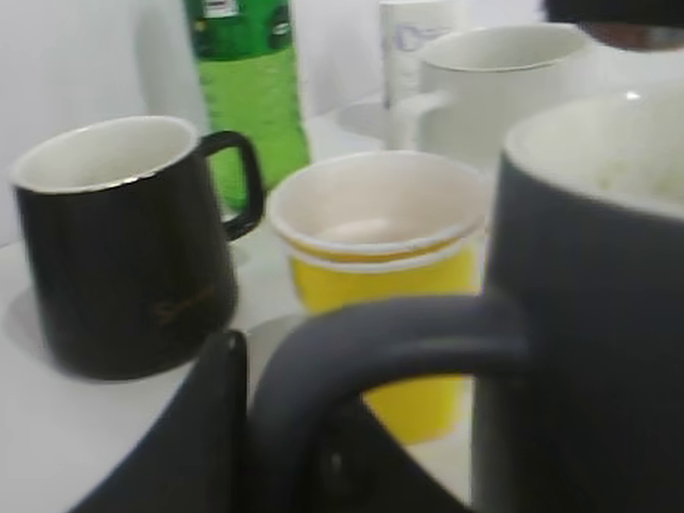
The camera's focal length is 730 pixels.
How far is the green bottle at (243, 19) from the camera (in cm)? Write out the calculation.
Real size: about 5.5 cm
Edge pixels: (189, 26), (289, 14)
Size in pixels = sqrt((289 - 189)^2 + (26 - 14)^2) = 101 px
Depth = focal length * real size / size in pixels = 730 * 5.5 / 101 = 39.8 cm
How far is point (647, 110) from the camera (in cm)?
11.0
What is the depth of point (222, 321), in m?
0.32
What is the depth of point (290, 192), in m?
0.25
